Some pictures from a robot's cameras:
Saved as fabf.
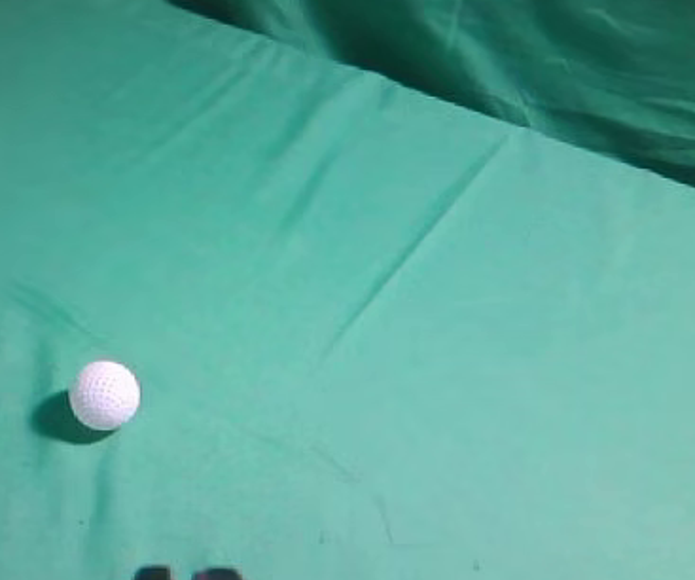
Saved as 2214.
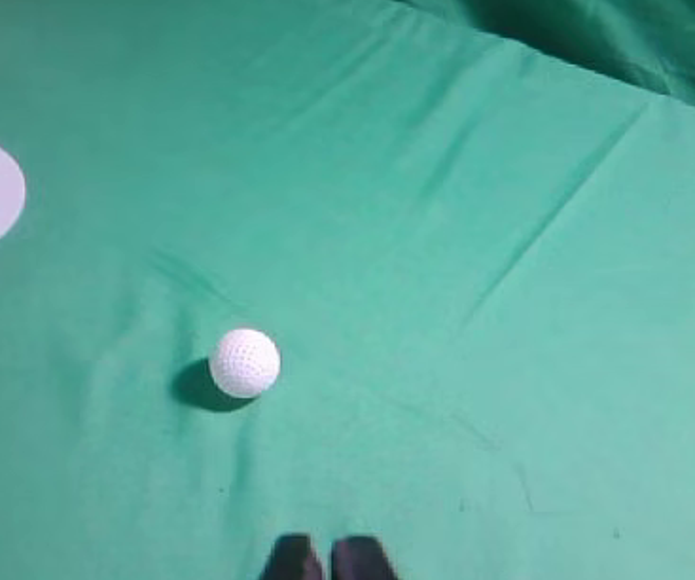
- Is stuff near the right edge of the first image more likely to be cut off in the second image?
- Yes
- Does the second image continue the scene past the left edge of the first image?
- Yes
